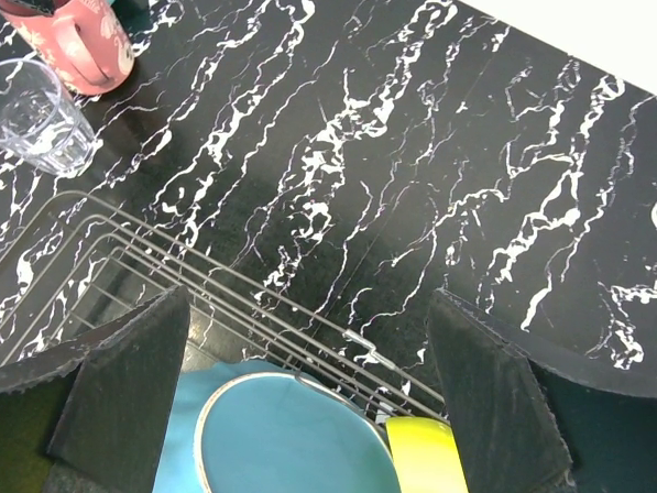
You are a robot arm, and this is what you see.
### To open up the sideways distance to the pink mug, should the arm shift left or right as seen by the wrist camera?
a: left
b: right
b

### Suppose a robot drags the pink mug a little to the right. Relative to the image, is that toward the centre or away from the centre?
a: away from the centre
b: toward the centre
b

